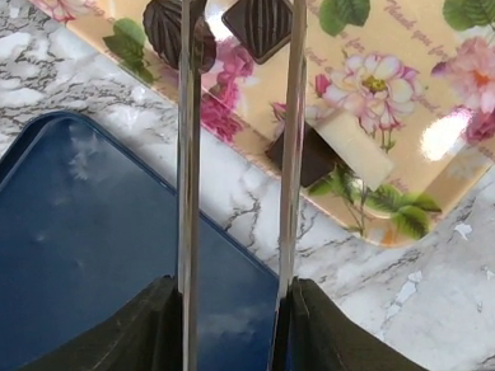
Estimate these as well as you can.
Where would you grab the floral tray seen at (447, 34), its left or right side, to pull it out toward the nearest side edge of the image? Right.
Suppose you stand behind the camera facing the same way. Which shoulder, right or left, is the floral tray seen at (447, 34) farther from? Left.
